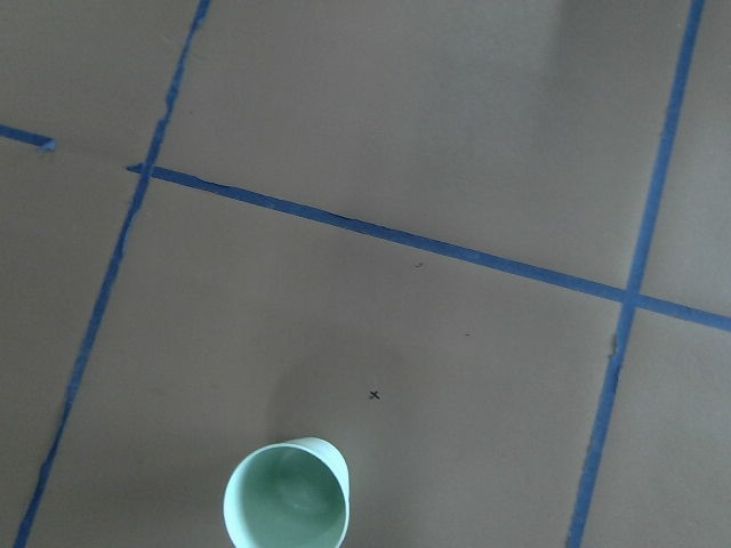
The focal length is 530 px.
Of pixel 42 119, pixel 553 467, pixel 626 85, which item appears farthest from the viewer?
pixel 42 119

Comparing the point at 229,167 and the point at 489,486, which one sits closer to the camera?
the point at 489,486

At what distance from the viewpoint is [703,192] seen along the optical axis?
1.324 feet

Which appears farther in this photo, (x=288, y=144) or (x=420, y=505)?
(x=288, y=144)

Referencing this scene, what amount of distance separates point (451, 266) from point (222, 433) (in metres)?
0.221

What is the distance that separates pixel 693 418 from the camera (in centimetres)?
38.3

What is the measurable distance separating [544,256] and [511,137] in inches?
3.89

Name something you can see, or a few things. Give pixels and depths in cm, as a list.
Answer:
- green cup [287,499]: 39.5 cm

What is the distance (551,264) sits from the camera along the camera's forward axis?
40.6 cm

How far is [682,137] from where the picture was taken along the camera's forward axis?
410 mm

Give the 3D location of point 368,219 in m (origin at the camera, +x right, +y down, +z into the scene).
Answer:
(0.001, -0.042, 0.423)

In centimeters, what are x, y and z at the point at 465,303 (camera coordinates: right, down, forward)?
(7.6, 2.4, 40.8)

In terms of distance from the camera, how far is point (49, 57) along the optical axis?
0.469 m

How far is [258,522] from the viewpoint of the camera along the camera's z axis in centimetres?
35.2

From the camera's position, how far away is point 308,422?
0.406m

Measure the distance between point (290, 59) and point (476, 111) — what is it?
0.534 feet

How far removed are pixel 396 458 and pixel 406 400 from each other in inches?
1.71

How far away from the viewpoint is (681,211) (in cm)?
40.3
